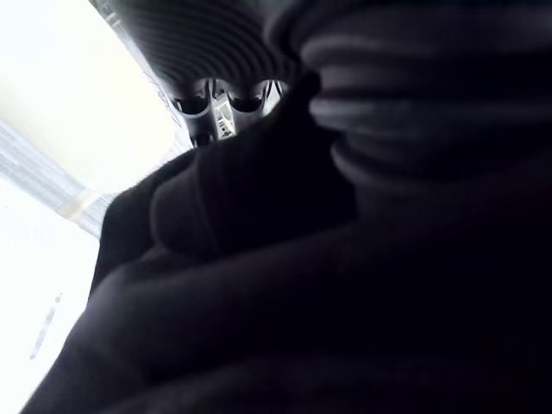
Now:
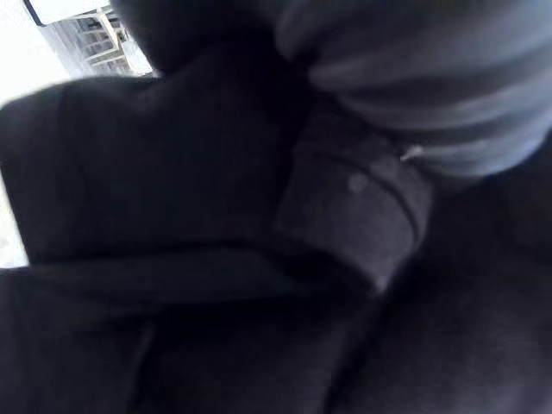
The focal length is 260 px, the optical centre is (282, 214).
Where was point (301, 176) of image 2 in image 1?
moved
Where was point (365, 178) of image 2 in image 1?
moved
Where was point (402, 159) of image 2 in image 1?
moved
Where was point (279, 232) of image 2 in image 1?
moved
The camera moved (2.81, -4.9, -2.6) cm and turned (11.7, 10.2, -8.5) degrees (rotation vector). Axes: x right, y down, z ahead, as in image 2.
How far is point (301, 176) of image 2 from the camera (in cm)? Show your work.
In image 1: it moved, so can't triangulate
Estimated depth ~ 7.1 cm
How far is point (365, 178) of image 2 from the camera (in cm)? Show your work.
In image 1: it moved, so can't triangulate
Estimated depth ~ 6.8 cm
